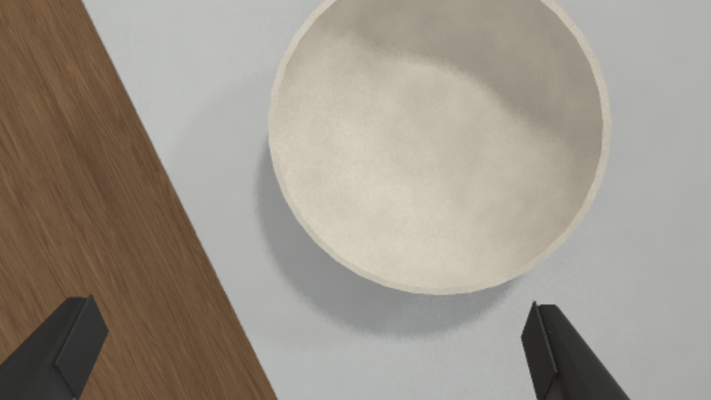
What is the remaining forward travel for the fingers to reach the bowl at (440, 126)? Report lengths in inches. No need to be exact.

5 inches.

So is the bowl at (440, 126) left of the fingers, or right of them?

Right.

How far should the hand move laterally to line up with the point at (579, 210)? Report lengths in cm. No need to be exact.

Right by 10 centimetres.

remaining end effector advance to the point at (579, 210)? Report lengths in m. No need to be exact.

0.07 metres.

